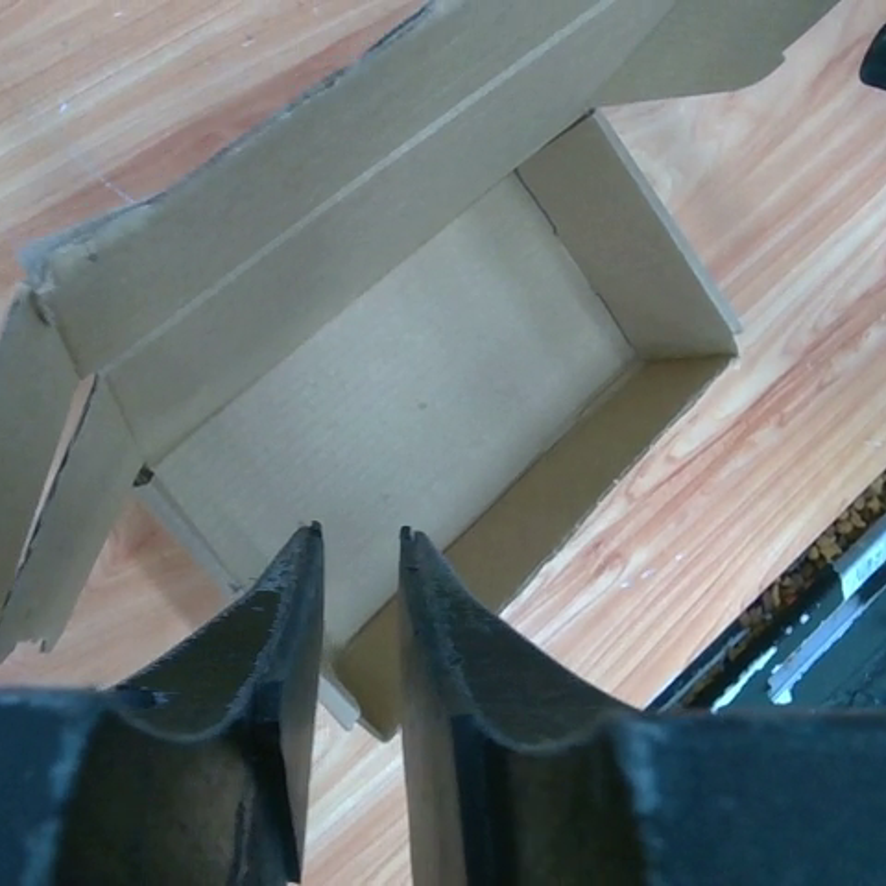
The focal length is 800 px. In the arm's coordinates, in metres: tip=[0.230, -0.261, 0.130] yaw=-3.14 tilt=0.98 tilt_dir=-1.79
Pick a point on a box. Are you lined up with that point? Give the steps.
Box: pixel (379, 340)
Going straight down, the gripper lands at: (249, 519)
Gap right in the picture ≈ 0.044 m
Gap up in the picture ≈ 0.062 m
Picture right, in the arm's axes = (cos(yaw), sin(yaw)) = (cos(-3.14), sin(-3.14)) = (-1.000, -0.002)
Picture up, in the arm's axes = (-sin(yaw), cos(yaw)) = (0.002, -1.000)
Move = gap right × picture right + gap up × picture up = 0.044 × (-1.000, -0.002) + 0.062 × (0.002, -1.000) = (-0.044, -0.062) m
Goal = tip + move = (0.230, -0.261) + (-0.044, -0.062) = (0.186, -0.323) m
Length of the move = √((-0.044)² + (-0.062)²) = 0.076 m
Lined up (within 0.02 m)? 0.076 ≥ 0.02, so no
